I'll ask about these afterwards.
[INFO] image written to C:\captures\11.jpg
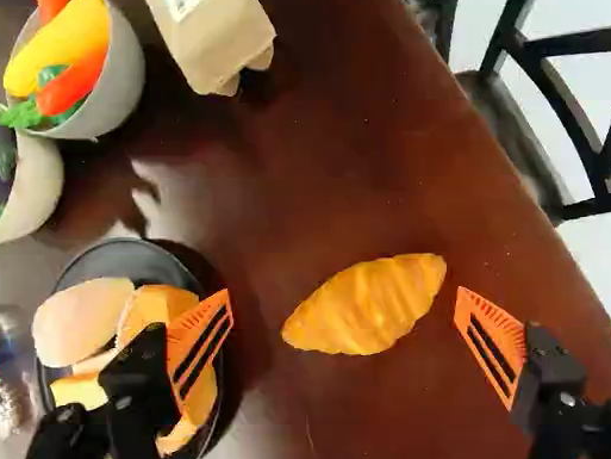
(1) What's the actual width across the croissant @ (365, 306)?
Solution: roughly 2.6 inches
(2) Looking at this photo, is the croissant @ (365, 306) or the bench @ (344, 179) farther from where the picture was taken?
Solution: the bench
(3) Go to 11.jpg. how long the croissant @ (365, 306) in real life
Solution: roughly 4.9 inches
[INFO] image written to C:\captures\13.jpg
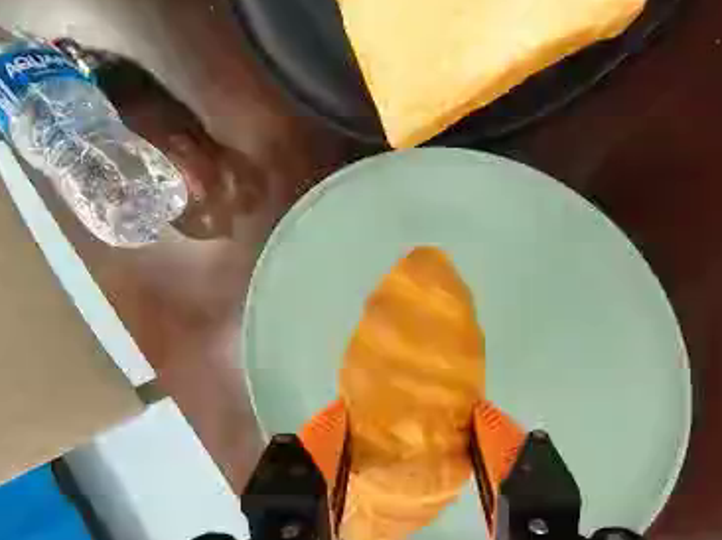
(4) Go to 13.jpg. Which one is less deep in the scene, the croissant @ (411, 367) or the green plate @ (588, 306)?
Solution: the croissant
